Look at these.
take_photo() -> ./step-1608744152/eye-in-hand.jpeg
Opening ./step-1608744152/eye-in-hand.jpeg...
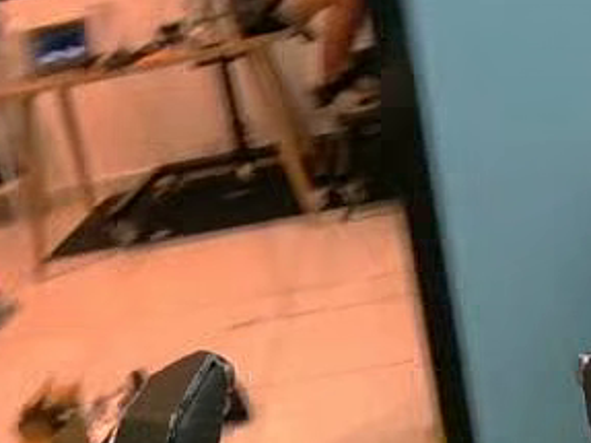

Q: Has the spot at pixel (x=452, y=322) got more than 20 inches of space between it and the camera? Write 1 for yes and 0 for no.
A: 1
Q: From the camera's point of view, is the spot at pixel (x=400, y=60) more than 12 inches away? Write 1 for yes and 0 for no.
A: 1
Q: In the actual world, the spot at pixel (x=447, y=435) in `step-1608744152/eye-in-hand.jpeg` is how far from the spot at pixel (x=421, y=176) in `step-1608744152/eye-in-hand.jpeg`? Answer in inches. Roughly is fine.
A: 10 inches
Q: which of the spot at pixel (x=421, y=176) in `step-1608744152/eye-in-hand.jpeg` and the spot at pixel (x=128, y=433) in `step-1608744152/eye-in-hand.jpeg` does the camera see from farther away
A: The spot at pixel (x=421, y=176) in `step-1608744152/eye-in-hand.jpeg`
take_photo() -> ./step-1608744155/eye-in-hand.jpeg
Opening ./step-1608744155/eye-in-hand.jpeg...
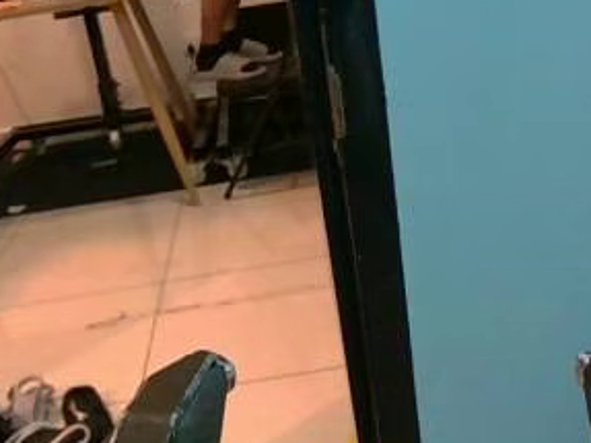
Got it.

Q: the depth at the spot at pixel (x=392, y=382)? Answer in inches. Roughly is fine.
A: 18 inches
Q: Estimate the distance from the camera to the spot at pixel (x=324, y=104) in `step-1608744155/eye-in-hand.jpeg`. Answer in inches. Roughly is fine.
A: 16 inches
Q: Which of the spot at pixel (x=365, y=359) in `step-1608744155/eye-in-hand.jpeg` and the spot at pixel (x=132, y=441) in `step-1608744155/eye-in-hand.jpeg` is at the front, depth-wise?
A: The spot at pixel (x=132, y=441) in `step-1608744155/eye-in-hand.jpeg`
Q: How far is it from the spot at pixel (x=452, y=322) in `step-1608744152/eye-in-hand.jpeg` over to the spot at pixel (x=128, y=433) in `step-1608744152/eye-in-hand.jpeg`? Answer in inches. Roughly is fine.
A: 25 inches
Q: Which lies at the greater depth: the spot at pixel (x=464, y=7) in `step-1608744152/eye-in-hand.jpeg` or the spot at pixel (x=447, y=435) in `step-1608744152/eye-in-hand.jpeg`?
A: The spot at pixel (x=447, y=435) in `step-1608744152/eye-in-hand.jpeg`
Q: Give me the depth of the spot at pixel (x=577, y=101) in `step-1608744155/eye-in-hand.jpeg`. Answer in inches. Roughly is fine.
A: 16 inches
